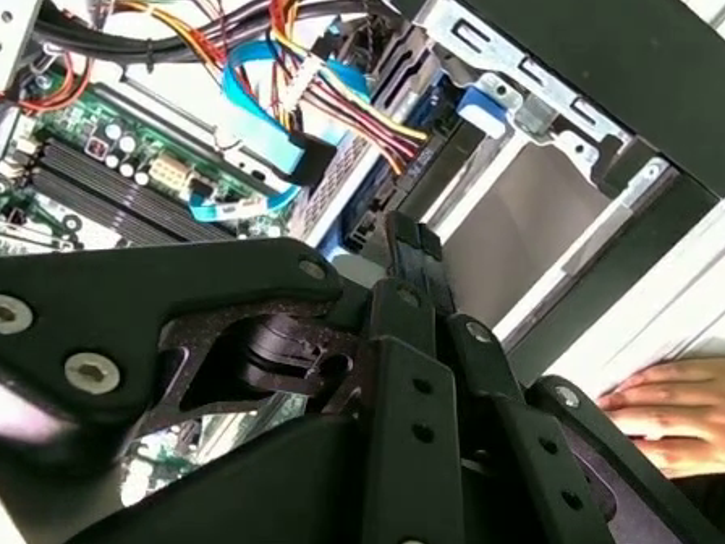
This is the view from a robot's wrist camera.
[request] Depth reading at point 133,232?
[reply] 15.1 inches.
[request] From this vantage point, how far off is point 104,85?
[reply] 14.0 inches.
[request] Is point 99,131 more remote from the camera than point 10,530?
[reply] Yes.
[request] What's the distance from my viewpoint to point 552,250?
[reply] 11.0 inches.
[request] How far does point 552,250 sit from point 10,530?
[reply] 9.8 inches.
[request] Distance from point 133,232 to point 99,131?
[reply] 2.4 inches.
[request] how far away is point 554,88 from the camera in this shot
[reply] 8.0 inches.
[request] Estimate the distance between the camera and point 355,49.
[reply] 12.6 inches.
